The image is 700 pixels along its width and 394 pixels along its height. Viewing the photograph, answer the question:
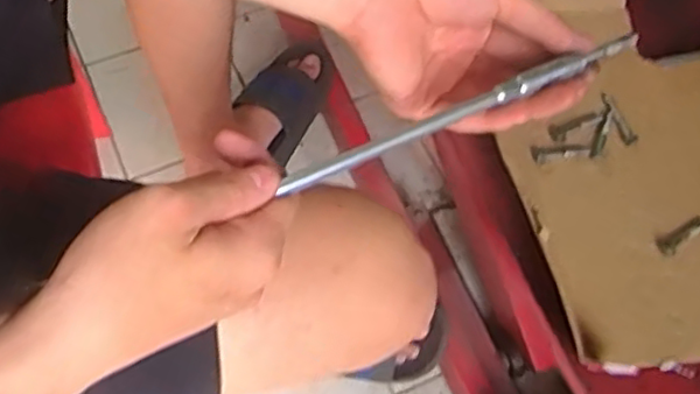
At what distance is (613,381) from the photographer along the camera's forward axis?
419 millimetres

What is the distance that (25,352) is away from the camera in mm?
247

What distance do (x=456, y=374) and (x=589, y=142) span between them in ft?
1.322

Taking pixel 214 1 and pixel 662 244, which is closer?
pixel 662 244

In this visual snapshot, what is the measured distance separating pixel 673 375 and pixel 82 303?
33.9cm

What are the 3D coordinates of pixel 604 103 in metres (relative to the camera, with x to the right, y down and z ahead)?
(0.176, -0.065, 0.508)

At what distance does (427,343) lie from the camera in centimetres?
83.4

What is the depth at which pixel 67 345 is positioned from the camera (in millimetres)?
251

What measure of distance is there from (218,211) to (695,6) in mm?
445

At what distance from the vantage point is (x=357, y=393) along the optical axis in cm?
85.8

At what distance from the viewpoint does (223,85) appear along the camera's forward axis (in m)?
0.771

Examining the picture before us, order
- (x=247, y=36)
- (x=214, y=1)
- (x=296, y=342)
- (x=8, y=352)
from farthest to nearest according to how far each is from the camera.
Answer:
(x=247, y=36)
(x=214, y=1)
(x=296, y=342)
(x=8, y=352)

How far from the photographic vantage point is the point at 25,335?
0.815ft

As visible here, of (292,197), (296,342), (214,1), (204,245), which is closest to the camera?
(204,245)

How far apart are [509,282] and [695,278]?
0.361 metres

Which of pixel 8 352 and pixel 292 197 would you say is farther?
pixel 292 197

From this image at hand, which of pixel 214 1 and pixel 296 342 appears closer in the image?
pixel 296 342

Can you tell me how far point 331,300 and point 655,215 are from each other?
232 mm

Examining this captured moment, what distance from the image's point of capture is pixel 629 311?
1.460ft

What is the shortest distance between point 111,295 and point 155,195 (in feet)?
0.131

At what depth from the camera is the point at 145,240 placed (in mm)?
265

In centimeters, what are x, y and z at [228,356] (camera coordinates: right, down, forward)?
(-6.3, 8.2, 37.6)

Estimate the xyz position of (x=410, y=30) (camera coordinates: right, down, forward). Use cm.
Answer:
(2.9, -8.0, 35.1)
